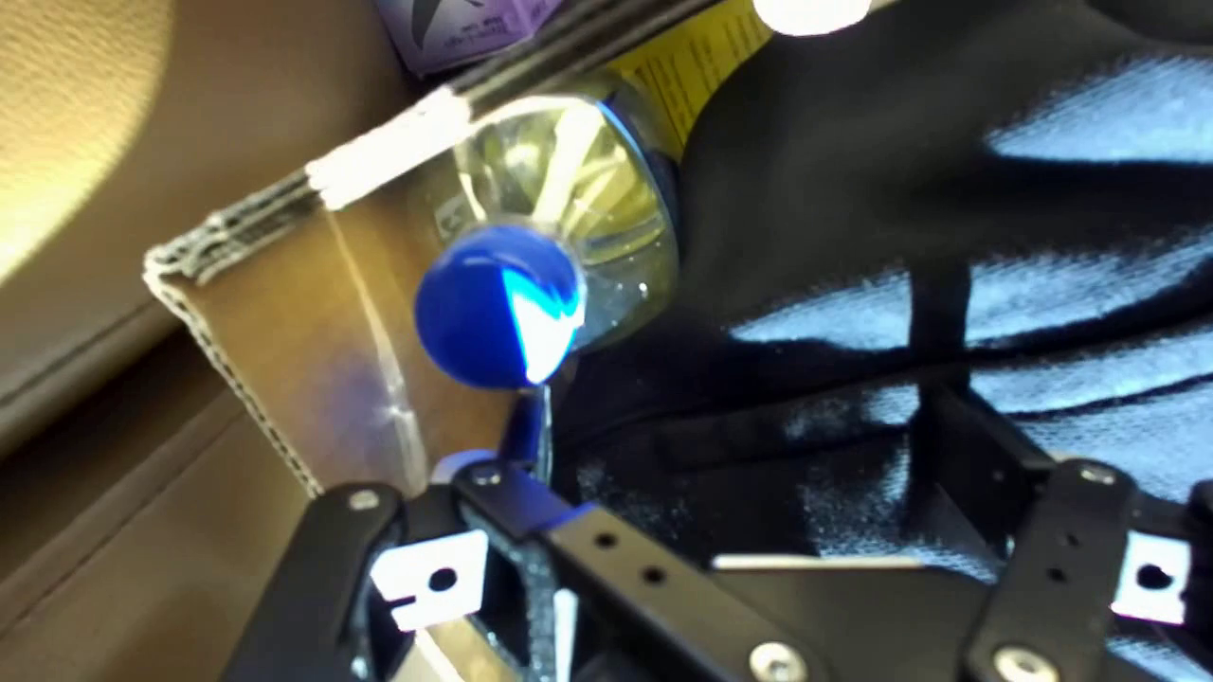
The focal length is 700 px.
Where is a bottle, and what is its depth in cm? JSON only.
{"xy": [553, 273], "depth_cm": 13.2}
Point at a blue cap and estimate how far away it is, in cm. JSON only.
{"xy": [498, 314], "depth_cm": 12.9}
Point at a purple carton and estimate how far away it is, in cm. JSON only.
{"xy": [448, 31], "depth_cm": 27.6}
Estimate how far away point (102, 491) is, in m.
0.130
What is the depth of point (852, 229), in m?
0.159
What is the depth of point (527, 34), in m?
0.270
